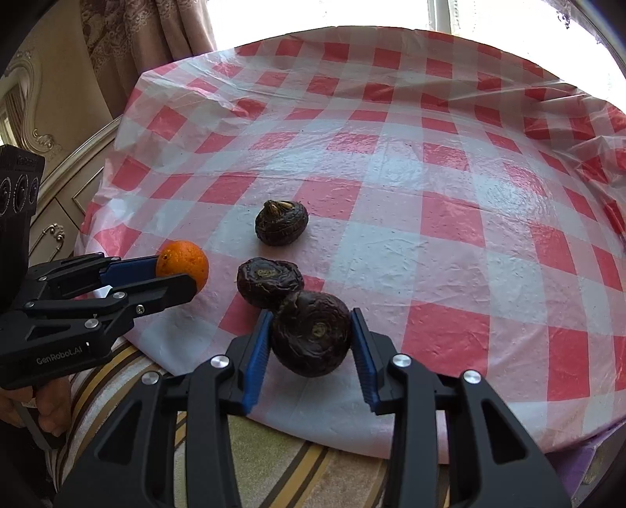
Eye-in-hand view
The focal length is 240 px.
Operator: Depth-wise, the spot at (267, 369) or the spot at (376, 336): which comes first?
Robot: the spot at (376, 336)
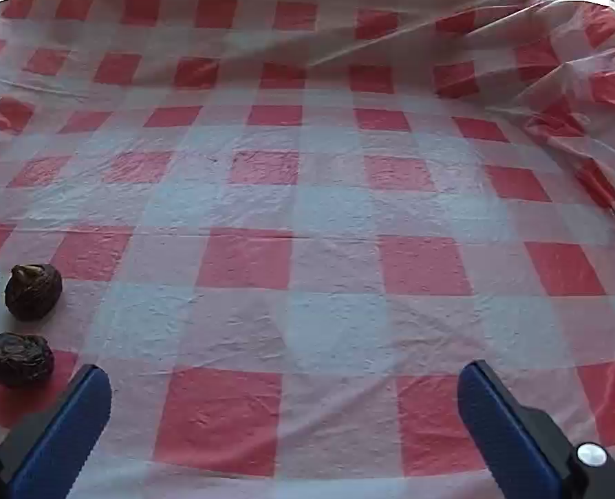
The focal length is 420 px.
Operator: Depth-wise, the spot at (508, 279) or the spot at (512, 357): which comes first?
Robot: the spot at (512, 357)
